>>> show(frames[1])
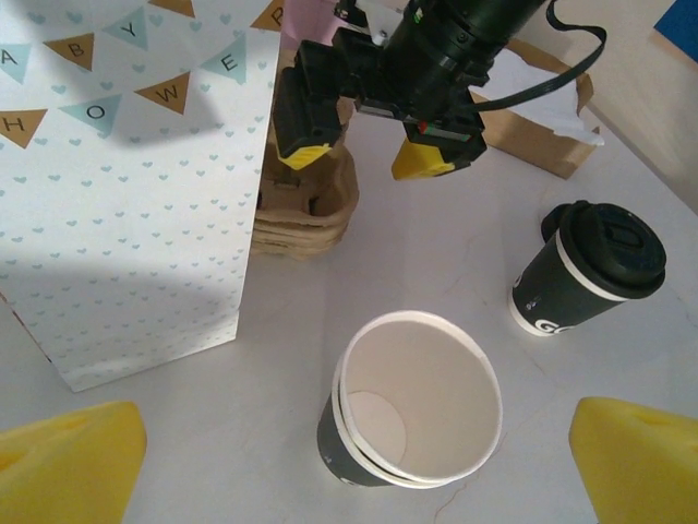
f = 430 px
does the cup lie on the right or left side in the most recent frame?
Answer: Right.
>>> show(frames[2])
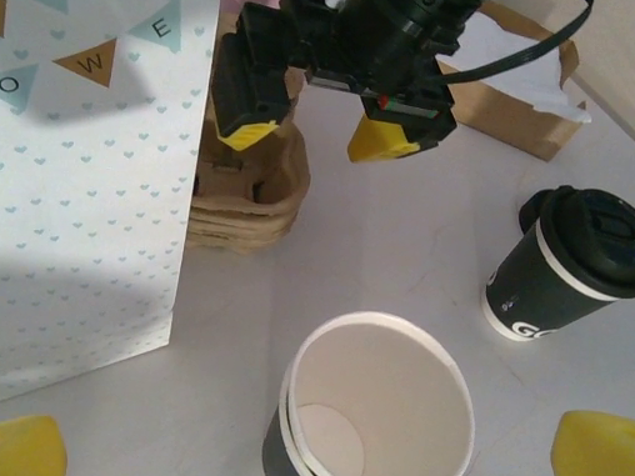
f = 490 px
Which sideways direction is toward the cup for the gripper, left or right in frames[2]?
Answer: Right.
